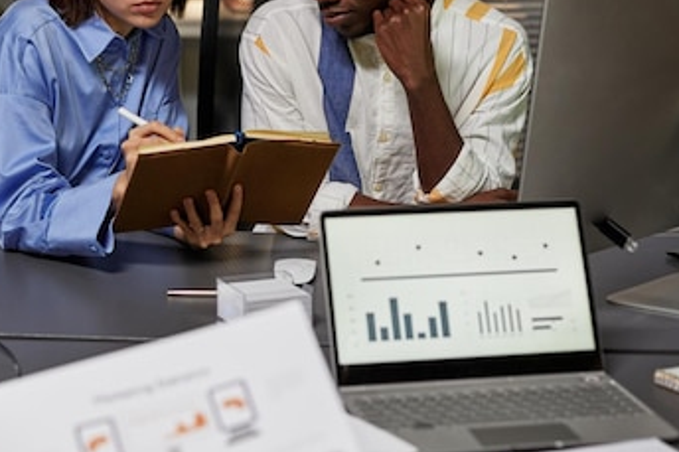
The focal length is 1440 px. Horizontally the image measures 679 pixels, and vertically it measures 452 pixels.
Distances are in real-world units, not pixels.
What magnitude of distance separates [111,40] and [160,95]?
16 centimetres

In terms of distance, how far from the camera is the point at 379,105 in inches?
103

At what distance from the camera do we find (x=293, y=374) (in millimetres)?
1209

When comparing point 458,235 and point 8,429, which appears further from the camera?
point 458,235

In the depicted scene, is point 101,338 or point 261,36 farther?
point 261,36

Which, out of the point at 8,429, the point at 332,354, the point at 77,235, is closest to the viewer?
the point at 8,429

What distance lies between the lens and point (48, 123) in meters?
2.27

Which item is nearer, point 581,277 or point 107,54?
point 581,277

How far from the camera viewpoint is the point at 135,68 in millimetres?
2441

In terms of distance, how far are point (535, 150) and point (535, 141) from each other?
0.01 meters

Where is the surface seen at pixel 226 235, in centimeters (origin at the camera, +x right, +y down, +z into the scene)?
(-17, 2, 220)

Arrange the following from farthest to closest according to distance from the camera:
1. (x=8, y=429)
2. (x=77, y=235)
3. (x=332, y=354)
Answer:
1. (x=77, y=235)
2. (x=332, y=354)
3. (x=8, y=429)

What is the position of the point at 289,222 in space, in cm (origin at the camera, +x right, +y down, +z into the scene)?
(-8, -1, 221)

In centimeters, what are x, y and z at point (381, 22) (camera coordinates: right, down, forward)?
(8, -36, 256)

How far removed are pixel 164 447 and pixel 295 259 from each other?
38.9 inches

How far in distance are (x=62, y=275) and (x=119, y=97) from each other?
0.48 m

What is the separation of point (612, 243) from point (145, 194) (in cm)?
65

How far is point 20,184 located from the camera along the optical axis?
218cm

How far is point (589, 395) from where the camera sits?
1.61m

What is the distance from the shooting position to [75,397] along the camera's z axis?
1.15 m

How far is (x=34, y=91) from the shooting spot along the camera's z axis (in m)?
2.28

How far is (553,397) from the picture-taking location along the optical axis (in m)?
1.61

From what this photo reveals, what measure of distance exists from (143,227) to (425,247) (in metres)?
0.60
